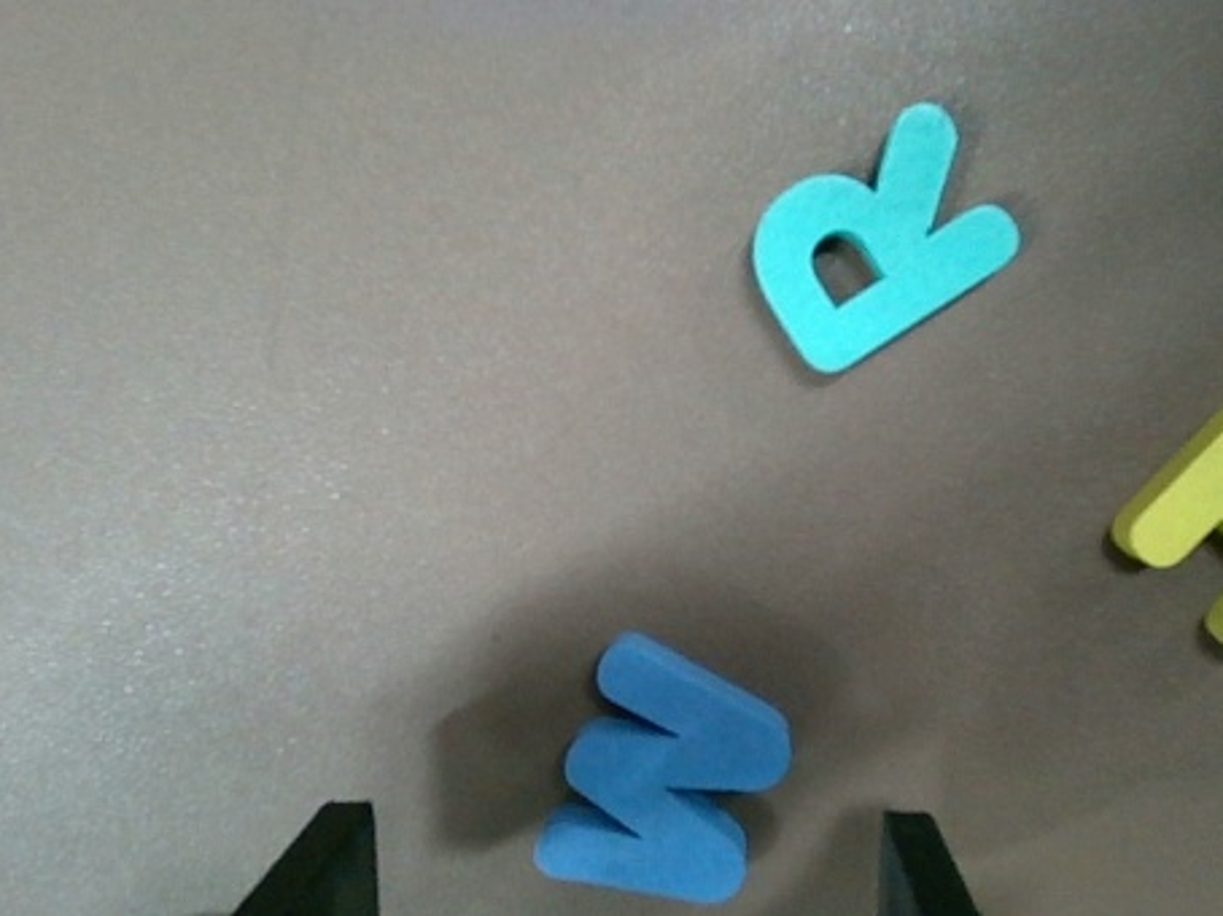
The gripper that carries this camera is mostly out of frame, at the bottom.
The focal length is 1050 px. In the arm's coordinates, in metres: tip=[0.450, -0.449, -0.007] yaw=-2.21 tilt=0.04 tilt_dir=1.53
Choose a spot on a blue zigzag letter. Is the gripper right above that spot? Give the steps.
Blue zigzag letter: pixel (699, 739)
Spot straight below the gripper: (627, 877)
Offset right in the image: about 0.012 m
Offset up in the image: about 0.025 m
Image right, in the arm's axes = (cos(yaw), sin(yaw)) = (cos(-2.21), sin(-2.21)) = (-0.597, -0.803)
Image up, in the arm's axes = (-sin(yaw), cos(yaw)) = (0.803, -0.597)
Move = offset right * image right + offset up * image up = 0.012 * (-0.597, -0.803) + 0.025 * (0.803, -0.597) = (0.013, -0.025) m
Goal = tip + move = (0.450, -0.449) + (0.013, -0.025) = (0.463, -0.474) m
Distance to move = sqrt(0.013^2 + (-0.025)^2) = 0.028 m
Lined up (within 0.02 m)? 0.028 >= 0.02, so no
